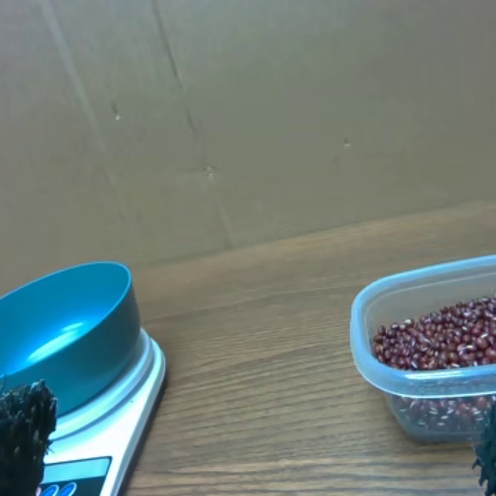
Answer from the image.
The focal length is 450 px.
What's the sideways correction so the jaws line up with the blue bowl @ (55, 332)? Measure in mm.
222 millimetres to the left.
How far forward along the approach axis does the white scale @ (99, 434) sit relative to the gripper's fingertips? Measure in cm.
18.1 centimetres.
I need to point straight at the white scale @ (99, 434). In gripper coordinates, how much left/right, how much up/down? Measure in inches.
5.4 inches to the left, 8.1 inches down.
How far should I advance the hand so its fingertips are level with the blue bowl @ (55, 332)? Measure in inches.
11.7 inches.
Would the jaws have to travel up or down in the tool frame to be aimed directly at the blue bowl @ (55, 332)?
Down.
